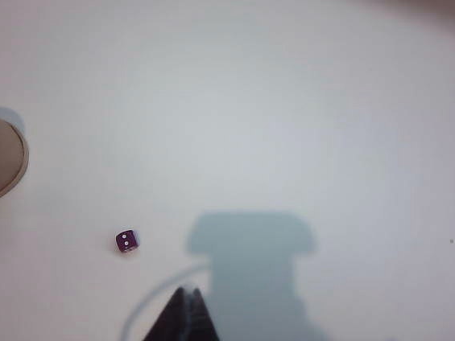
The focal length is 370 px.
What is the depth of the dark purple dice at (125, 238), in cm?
25.9
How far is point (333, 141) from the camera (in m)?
0.30
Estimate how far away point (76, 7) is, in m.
0.35
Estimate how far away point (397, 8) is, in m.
0.36
